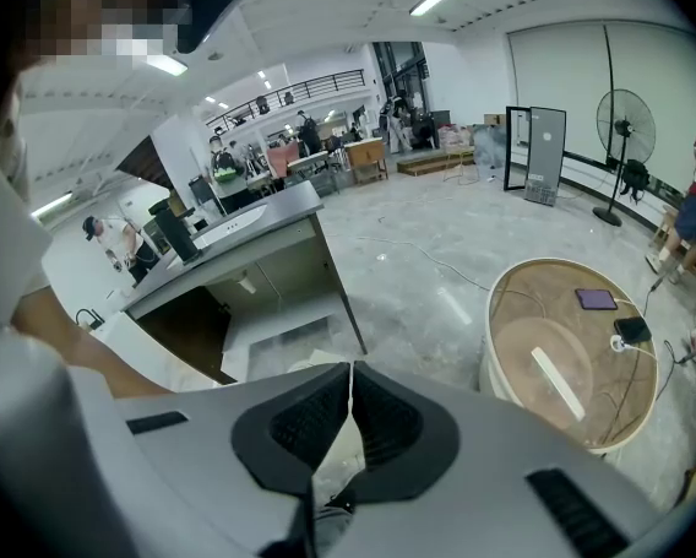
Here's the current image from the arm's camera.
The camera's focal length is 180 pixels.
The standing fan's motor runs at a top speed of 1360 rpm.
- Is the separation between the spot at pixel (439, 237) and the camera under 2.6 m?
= Yep.
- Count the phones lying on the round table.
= There are two phones on the round table.
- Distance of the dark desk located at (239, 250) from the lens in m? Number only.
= 0.45
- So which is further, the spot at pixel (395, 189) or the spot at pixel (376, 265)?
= spot at pixel (395, 189)
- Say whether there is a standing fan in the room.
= Yes, there is a standing fan on the right side of the room.
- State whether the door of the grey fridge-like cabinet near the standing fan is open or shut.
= Open
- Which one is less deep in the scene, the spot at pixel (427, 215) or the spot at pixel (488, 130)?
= spot at pixel (427, 215)
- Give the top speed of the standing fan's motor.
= 1360 rpm
